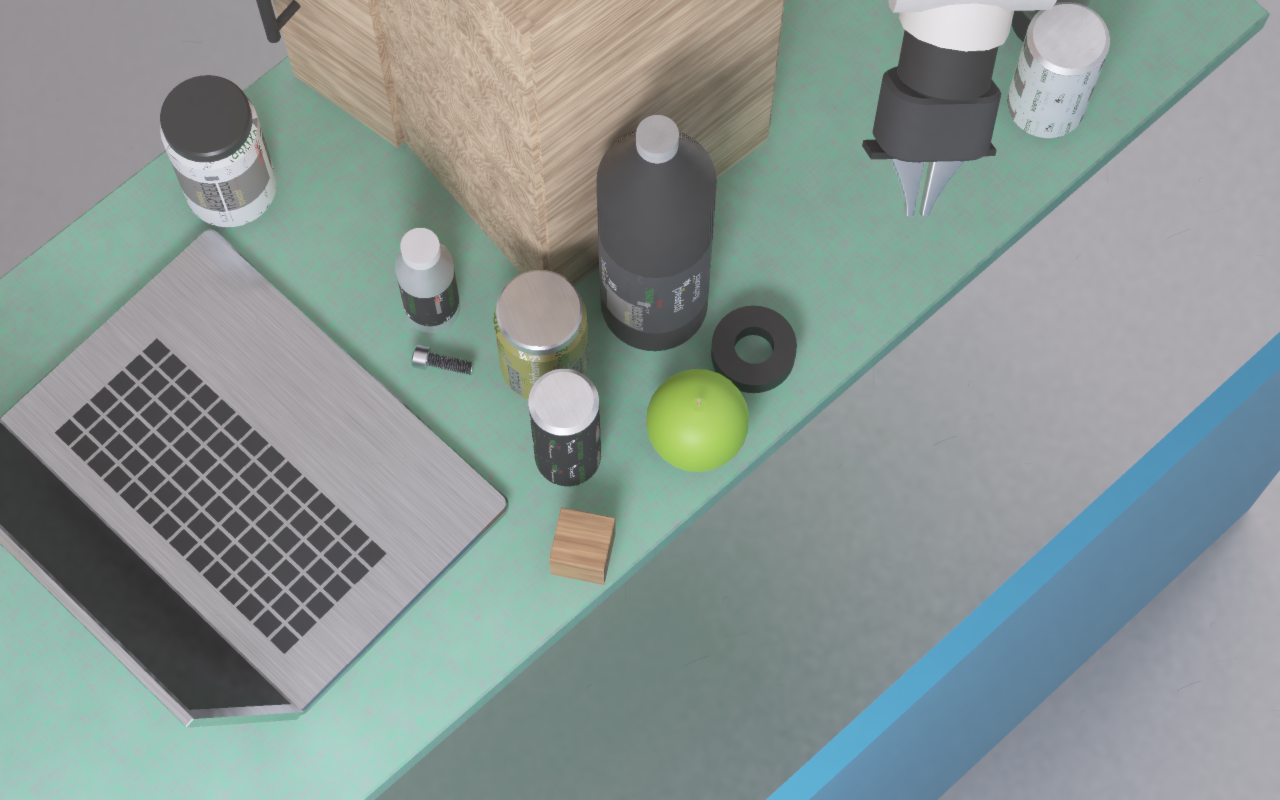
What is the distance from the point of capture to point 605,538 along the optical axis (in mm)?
1926

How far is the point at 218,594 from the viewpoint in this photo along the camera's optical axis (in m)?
1.94

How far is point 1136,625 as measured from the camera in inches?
111.99

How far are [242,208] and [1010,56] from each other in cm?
65.7

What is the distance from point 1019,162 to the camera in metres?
2.08

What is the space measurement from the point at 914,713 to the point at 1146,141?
1.41 m

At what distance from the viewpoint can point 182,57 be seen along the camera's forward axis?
10.126ft

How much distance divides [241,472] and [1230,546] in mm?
1347

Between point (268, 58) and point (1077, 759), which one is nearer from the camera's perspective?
point (1077, 759)

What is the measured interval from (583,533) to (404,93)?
377 mm

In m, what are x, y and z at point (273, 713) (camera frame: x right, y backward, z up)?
(-0.272, -1.852, -0.233)

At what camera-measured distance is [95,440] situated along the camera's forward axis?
1985 mm

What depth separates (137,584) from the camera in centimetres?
187.7

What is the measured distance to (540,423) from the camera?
1.86 metres

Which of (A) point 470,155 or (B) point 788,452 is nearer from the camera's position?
(A) point 470,155

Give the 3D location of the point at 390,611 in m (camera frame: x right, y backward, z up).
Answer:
(-0.194, -1.939, -0.164)

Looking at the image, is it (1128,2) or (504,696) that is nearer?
(1128,2)
